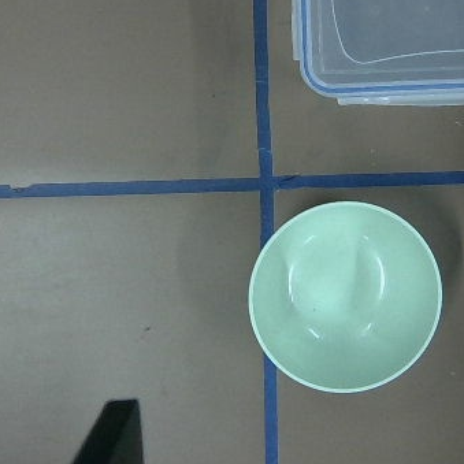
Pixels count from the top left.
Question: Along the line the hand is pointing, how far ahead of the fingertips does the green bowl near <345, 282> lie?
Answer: Along the gripper's pointing direction, the green bowl near <345, 282> lies ahead of the fingertips by 32.0 centimeters.

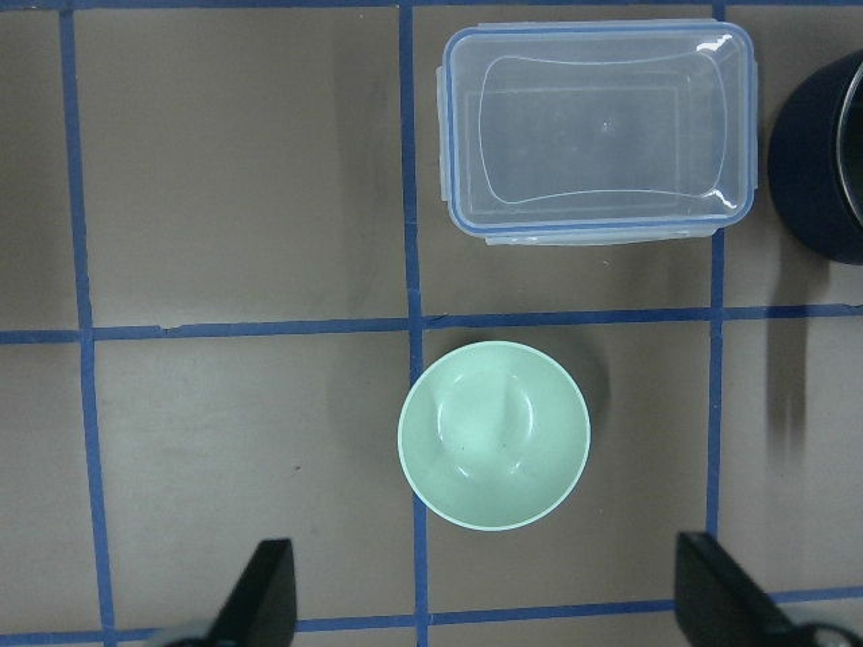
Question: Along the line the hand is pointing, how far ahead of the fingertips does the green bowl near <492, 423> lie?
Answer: Along the gripper's pointing direction, the green bowl near <492, 423> lies ahead of the fingertips by 31.6 centimeters.

